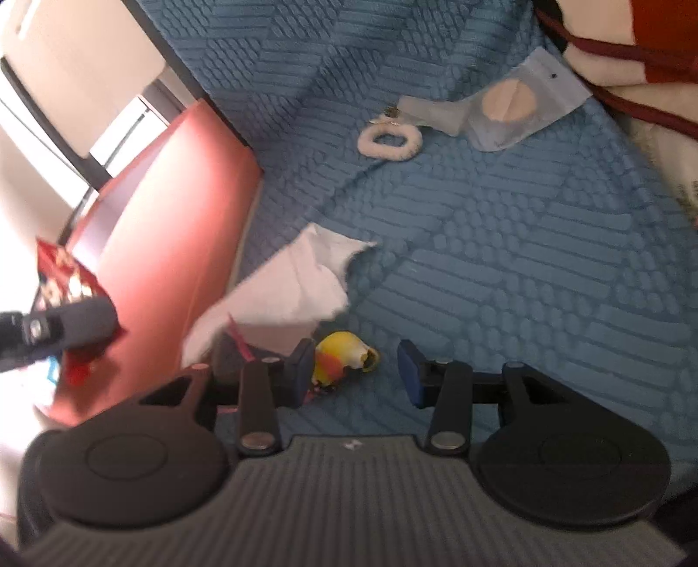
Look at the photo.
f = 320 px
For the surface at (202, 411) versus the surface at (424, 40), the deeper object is the surface at (424, 40).
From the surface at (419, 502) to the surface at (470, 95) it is 11.9 inches.
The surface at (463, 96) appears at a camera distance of 9.9 inches.
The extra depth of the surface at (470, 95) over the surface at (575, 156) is 2.7 inches.
